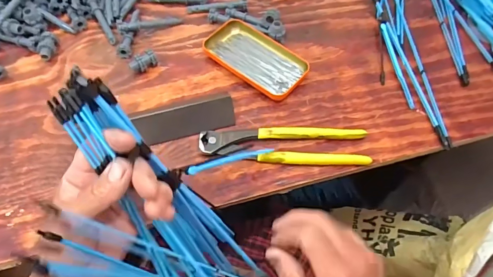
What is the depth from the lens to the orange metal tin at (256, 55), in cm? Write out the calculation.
Edges: (214, 31), (297, 86)
True size across the line of sight ≈ 13.9 cm
Size in pixels = sqrt((297 - 214)^2 + (86 - 31)^2) = 100 px
Focal length ≈ 360 px
Depth = focal length * true size / size in pixels = 360 * 13.9 / 100 = 50.0 cm
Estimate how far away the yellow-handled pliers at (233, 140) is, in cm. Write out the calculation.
Edges: (198, 137), (364, 137)
True size across the line of sight ≈ 20.0 cm
Size in pixels = 364 - 198 = 166 px
Depth = focal length * true size / size in pixels = 360 * 20.0 / 166 = 43.4 cm
